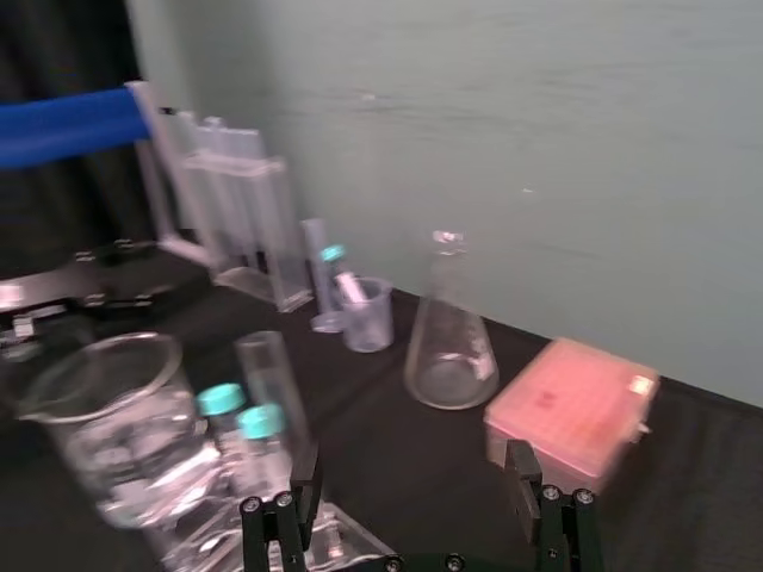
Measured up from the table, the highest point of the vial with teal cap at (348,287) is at 113 millimetres.
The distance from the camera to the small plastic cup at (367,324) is 496 millimetres.
